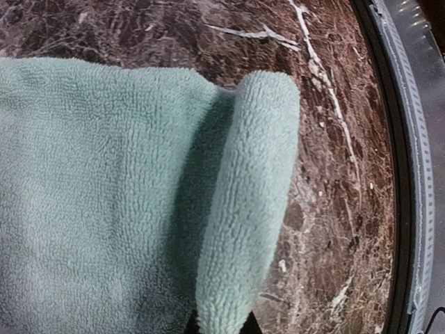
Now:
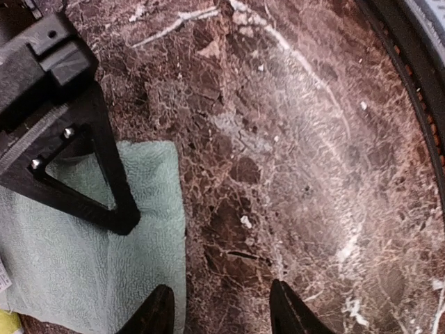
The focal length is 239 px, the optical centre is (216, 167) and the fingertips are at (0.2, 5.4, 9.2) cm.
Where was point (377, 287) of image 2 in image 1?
[348, 328]
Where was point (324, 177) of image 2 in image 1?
[340, 235]
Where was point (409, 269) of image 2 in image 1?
[366, 316]
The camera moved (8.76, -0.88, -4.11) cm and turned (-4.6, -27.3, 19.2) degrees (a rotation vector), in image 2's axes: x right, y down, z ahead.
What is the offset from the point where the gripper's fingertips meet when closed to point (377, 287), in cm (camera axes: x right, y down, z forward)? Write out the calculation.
Same point in image 1: (348, 328)
Lens distortion: too large to triangulate
Estimated depth ≈ 11.7 cm
Right of the camera ≈ 10.5 cm
Down from the camera ≈ 7.7 cm
Offset = (right, down, depth) − fingertips = (10.5, 7.7, 11.7) − (0.2, 5.4, 9.2) = (10.3, 2.3, 2.5) cm
Between the fingers? no
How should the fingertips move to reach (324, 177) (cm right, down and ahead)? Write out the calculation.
Same point in image 1: (340, 235)
Lens distortion: too large to triangulate
Estimated depth ≈ 13.0 cm
Right of the camera ≈ 6.3 cm
Down from the camera ≈ 0.5 cm
Offset = (right, down, depth) − fingertips = (6.3, 0.5, 13.0) − (0.2, 5.4, 9.2) = (6.1, -4.9, 3.8) cm
Between the fingers? no
